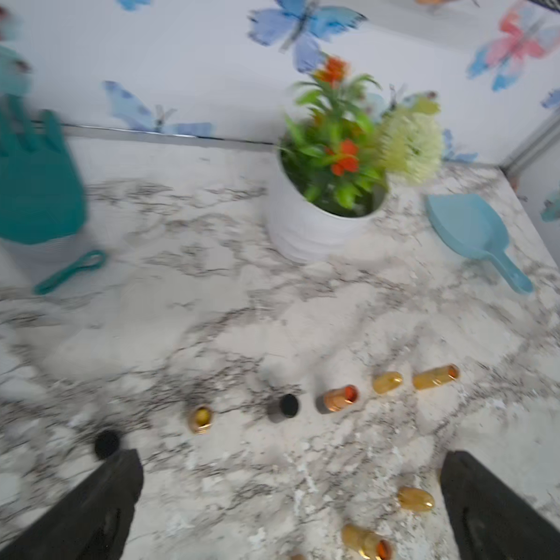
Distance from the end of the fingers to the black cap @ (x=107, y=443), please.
23.5 cm.

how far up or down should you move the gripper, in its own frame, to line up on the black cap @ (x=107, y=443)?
Down: 13.9 cm.

